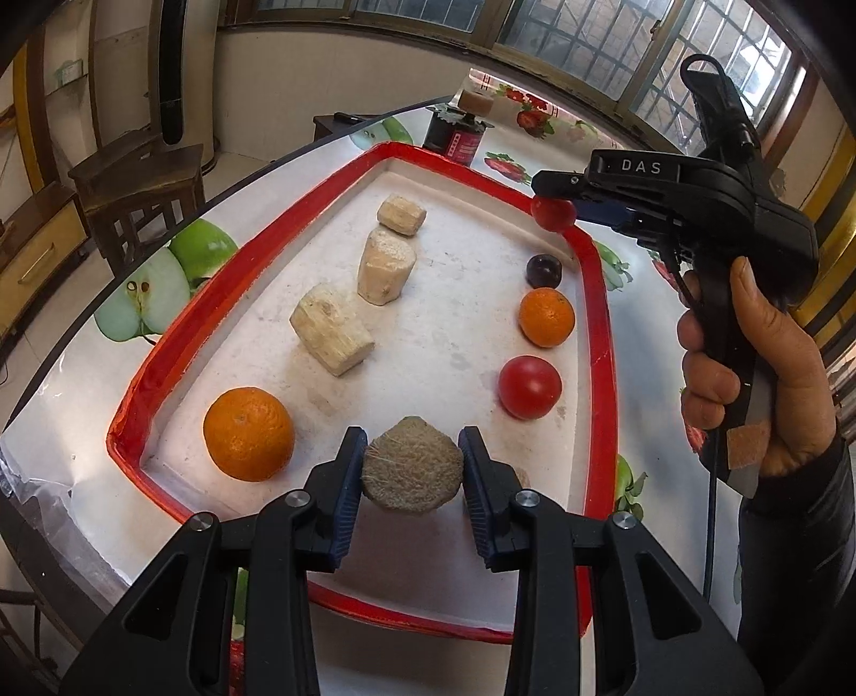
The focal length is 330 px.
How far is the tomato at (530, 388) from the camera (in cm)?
16.0
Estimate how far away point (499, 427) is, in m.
0.160
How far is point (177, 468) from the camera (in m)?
0.106
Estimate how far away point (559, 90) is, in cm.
88.1
